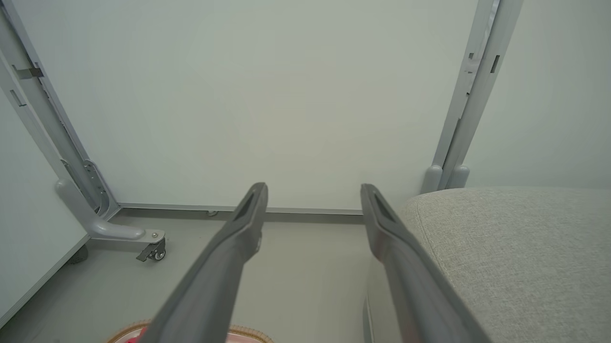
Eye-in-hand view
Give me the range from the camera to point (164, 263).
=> 64.3 centimetres.
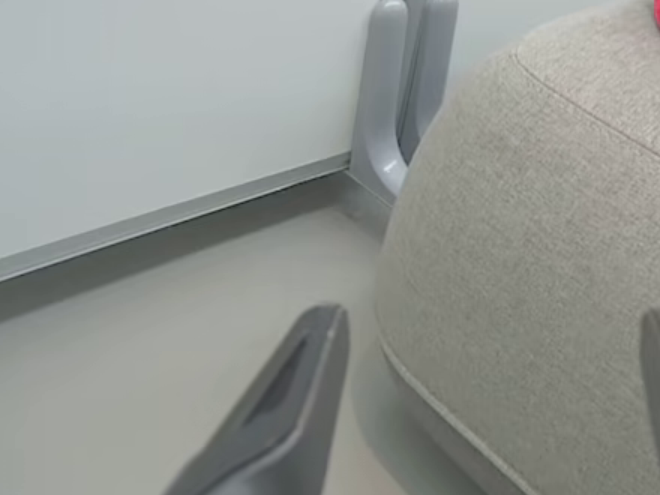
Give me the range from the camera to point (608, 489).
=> 36.1 centimetres.
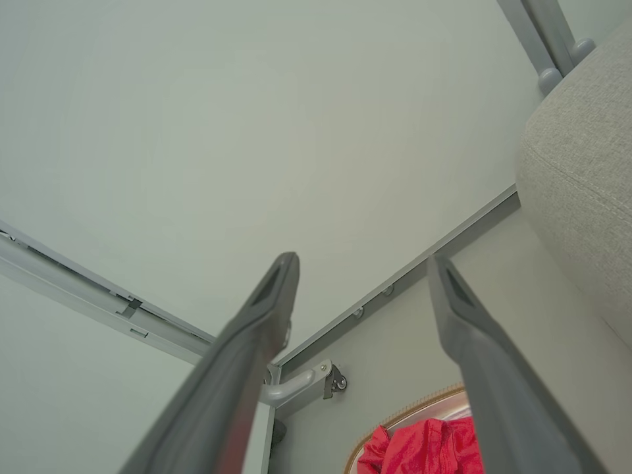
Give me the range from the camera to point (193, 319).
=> 87.5 centimetres.
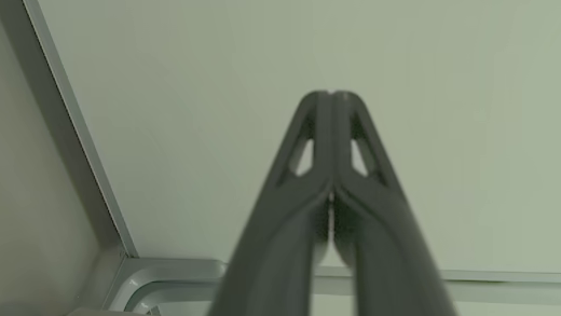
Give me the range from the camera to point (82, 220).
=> 93.6 centimetres.
